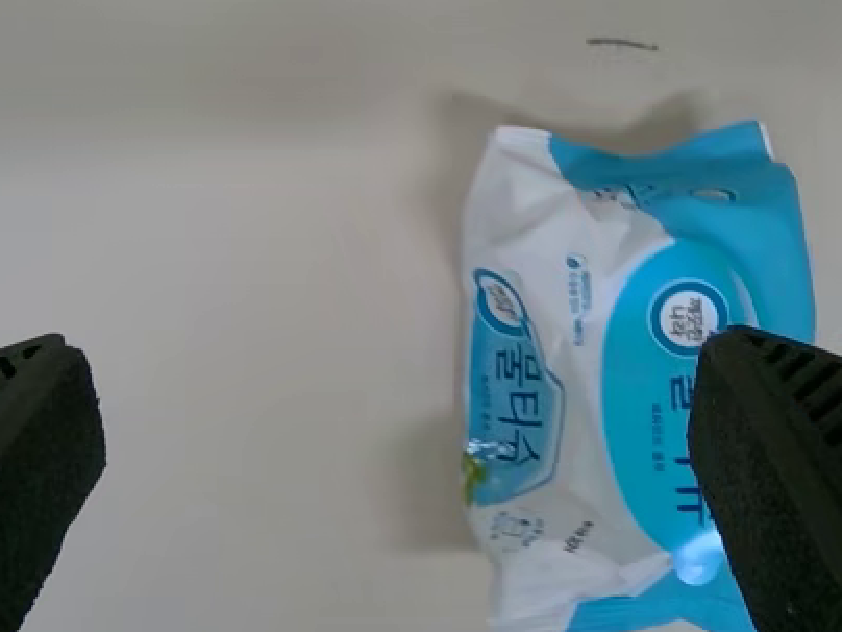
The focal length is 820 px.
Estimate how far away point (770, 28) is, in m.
0.261
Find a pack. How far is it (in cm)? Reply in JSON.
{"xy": [620, 399], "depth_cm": 19.9}
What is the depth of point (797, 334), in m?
0.209
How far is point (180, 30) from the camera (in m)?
0.226
